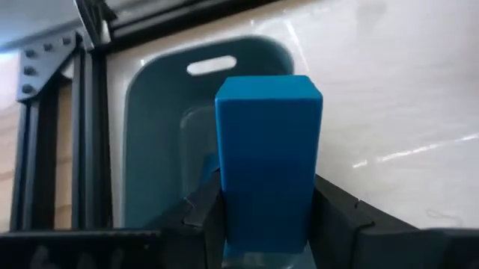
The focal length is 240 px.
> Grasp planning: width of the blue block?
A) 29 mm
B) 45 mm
A
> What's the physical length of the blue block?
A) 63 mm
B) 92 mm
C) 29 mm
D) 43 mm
A
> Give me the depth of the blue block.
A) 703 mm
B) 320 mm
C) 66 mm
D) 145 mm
C
